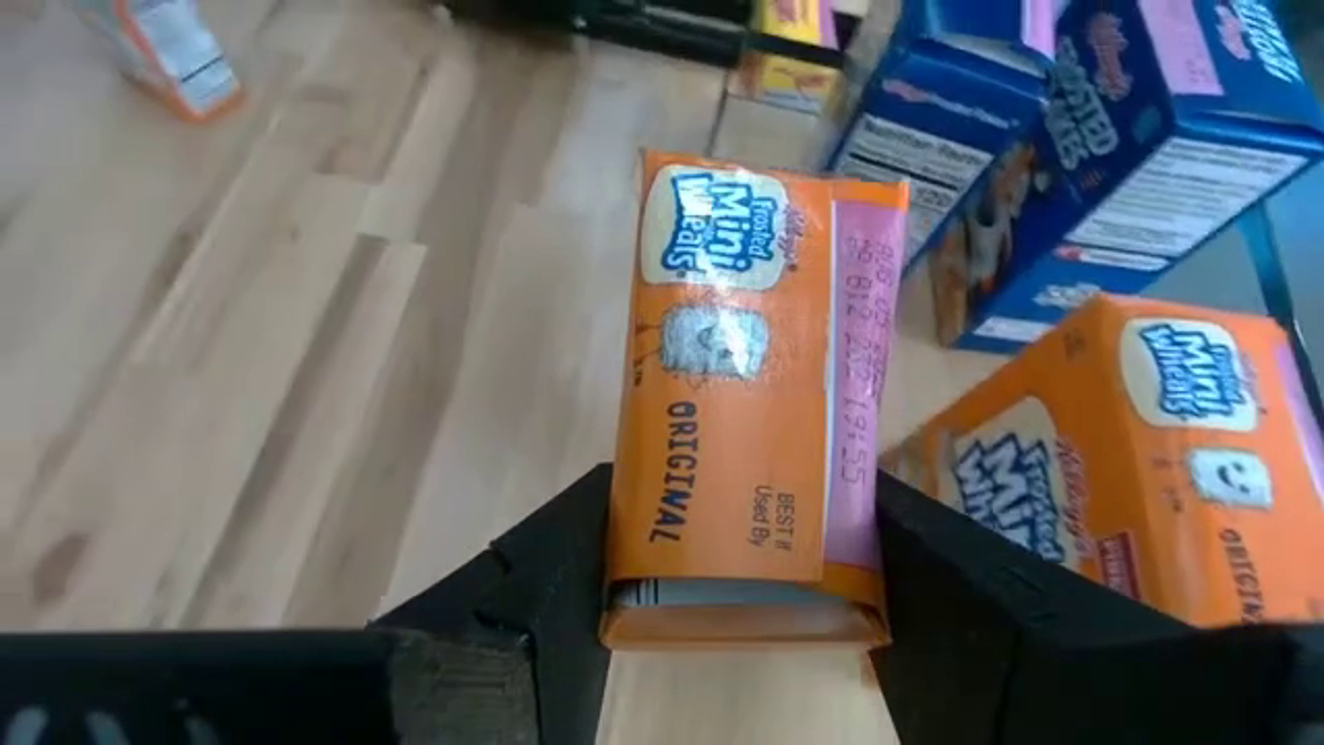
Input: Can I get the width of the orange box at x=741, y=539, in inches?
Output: Approximately 1.3 inches
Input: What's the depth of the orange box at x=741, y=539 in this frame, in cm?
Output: Approximately 8.0 centimeters
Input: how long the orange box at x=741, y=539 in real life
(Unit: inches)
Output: Approximately 2.7 inches
